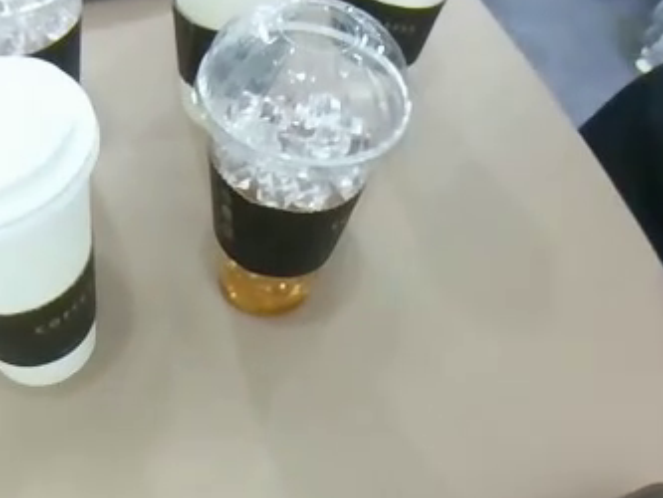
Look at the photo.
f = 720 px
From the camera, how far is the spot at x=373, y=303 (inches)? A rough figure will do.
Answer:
17 inches.
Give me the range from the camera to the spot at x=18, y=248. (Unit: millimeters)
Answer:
246 millimeters.
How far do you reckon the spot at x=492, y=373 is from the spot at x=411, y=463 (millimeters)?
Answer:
79 millimeters.
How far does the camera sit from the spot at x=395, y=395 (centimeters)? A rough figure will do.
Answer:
39 centimeters.
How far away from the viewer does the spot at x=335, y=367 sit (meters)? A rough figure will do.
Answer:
0.40 meters.
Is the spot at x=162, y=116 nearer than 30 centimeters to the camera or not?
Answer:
Nope.
